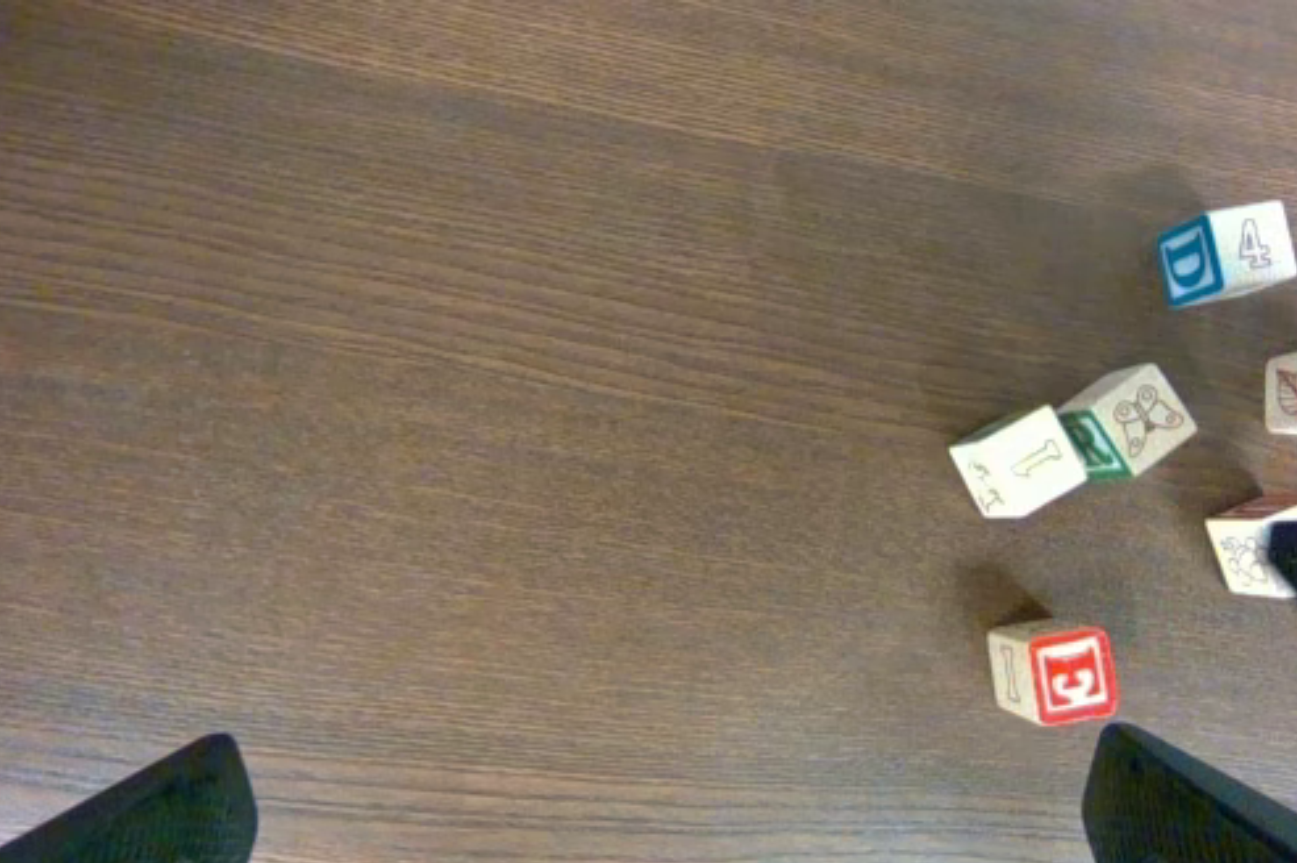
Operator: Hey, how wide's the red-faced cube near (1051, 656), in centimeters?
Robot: 4.0
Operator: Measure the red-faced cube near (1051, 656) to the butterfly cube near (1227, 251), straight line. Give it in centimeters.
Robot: 16.2
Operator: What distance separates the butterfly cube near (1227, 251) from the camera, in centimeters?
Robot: 31.0
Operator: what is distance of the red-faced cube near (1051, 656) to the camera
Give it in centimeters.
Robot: 29.5
